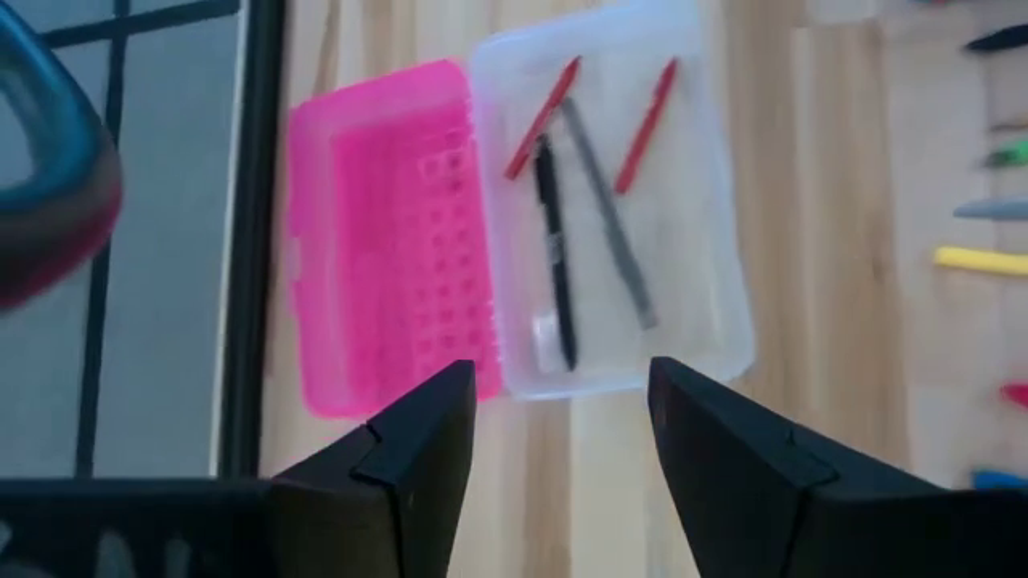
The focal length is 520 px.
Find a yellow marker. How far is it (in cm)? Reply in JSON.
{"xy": [990, 262], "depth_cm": 25.5}
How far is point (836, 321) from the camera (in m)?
0.277
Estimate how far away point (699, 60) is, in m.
0.313
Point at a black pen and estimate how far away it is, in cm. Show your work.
Position in the image: (543, 153)
Edges: (540, 135), (573, 368)
Size in the image = √((573 − 540)² + (368 − 135)²) = 235 px
Actual size ≈ 14.6 cm
Distance = focal length × actual size / size in the image = 520 × 14.6 / 235 = 32.3 cm
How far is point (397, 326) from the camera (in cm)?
34.7
